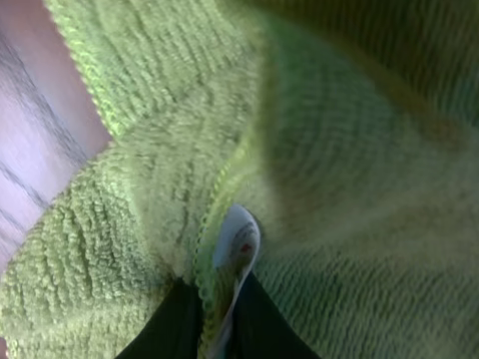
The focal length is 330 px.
<question>Sideways distance, fingertips to the cloth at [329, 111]?
A: left by 3 cm
B: right by 3 cm</question>
<answer>B</answer>
<question>Camera distance of the cloth?
A: 4 cm
B: 8 cm</question>
<answer>B</answer>
<question>vertical offset of the cloth from the tool axis in the end effector's frame?
A: up by 5 cm
B: down by 5 cm</question>
<answer>A</answer>
